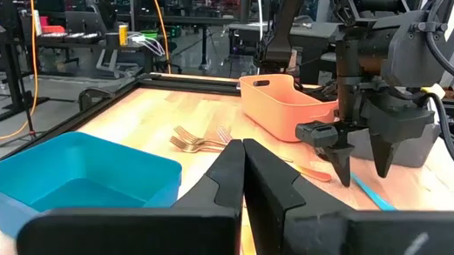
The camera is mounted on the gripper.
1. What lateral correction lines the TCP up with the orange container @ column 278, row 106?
Right: 10.3 cm
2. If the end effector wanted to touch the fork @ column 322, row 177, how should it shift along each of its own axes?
Right: 15.0 cm; down: 19.3 cm; forward: 25.8 cm
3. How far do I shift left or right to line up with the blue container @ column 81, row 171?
Left: 19.8 cm
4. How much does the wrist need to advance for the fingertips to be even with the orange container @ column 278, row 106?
Around 37.4 cm
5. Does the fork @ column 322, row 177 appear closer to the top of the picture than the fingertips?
No
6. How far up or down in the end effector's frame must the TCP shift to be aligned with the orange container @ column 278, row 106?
Down: 12.6 cm
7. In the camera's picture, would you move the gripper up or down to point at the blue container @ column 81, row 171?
Down
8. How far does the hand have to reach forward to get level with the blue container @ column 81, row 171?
Around 23.9 cm
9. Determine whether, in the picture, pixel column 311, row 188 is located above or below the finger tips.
Below
